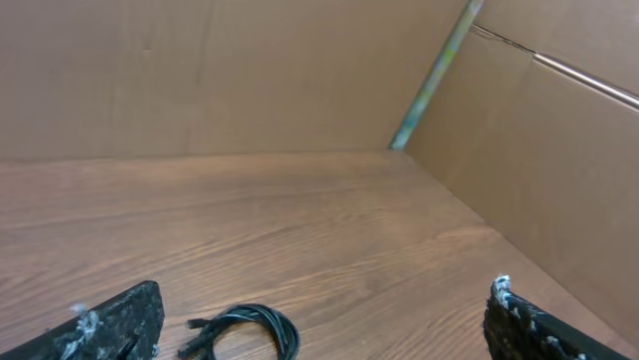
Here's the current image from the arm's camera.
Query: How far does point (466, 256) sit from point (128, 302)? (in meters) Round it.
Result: 0.87
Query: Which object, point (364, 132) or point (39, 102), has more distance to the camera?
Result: point (364, 132)
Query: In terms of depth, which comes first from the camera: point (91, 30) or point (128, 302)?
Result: point (128, 302)
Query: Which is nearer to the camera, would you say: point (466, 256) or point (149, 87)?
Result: point (149, 87)
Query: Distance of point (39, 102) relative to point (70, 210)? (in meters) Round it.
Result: 0.18
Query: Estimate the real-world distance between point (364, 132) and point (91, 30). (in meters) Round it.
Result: 0.73
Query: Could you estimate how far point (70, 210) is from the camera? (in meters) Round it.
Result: 0.57
